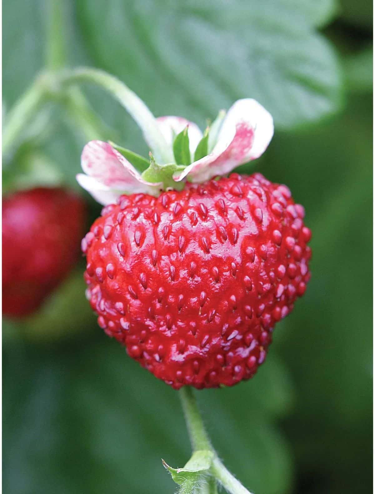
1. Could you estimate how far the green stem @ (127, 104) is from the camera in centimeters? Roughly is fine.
8
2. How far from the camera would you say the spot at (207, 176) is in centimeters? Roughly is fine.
8
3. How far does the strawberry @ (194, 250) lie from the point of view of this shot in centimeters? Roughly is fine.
7
